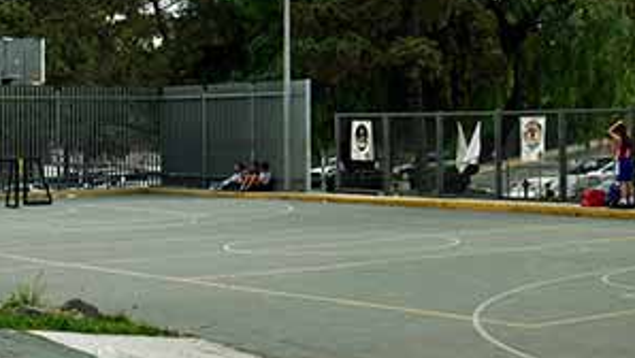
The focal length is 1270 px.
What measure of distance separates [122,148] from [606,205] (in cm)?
1871

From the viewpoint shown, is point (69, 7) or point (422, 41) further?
point (69, 7)

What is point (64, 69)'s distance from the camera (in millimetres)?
63348

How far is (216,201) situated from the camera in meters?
35.4

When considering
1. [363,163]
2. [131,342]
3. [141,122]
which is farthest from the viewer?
[141,122]

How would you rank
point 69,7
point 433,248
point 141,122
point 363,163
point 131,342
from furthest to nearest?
1. point 69,7
2. point 141,122
3. point 363,163
4. point 433,248
5. point 131,342

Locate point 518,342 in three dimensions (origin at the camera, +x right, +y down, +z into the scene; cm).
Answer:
(182, 147, 1135)

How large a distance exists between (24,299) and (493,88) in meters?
35.8

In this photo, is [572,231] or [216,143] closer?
[572,231]

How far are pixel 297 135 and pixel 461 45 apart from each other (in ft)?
39.0

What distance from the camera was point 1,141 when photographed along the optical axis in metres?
38.4

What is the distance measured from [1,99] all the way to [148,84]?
18.0m

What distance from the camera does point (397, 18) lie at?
4249 cm

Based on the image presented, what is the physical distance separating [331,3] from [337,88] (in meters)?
4.56

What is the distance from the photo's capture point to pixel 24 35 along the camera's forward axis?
2601 inches

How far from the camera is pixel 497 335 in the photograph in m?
11.7

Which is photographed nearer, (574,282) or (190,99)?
(574,282)

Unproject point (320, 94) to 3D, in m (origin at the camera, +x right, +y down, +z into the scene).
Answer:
(0.13, -3.16, 47.54)

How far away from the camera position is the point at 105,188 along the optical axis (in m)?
40.2

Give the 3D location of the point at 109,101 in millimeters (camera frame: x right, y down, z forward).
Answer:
(-6615, -2488, 40862)

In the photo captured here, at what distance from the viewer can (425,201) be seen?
3167cm

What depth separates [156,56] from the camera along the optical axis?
5836 cm

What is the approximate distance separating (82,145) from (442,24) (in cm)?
1283
